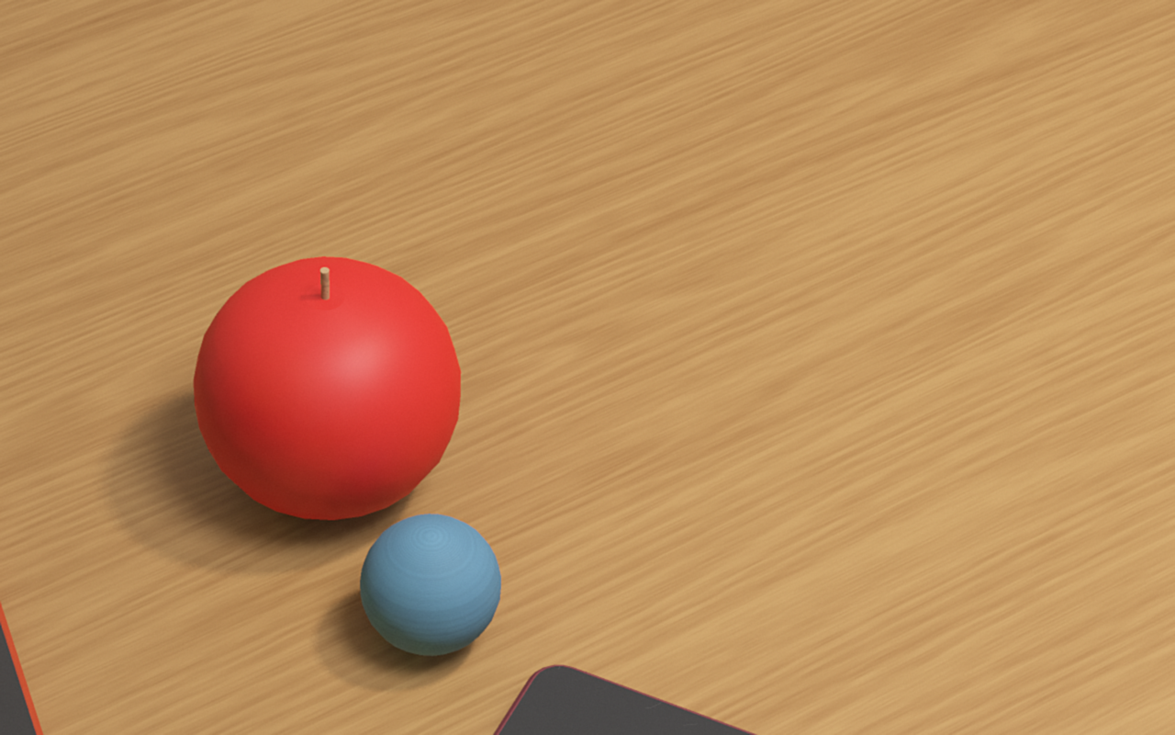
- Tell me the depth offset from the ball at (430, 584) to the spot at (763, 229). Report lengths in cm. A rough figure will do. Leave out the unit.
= 17
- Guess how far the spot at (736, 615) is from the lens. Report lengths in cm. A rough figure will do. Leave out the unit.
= 102
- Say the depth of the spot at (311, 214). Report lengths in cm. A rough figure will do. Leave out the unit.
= 114
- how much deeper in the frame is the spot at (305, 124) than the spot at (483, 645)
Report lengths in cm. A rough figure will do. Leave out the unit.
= 17
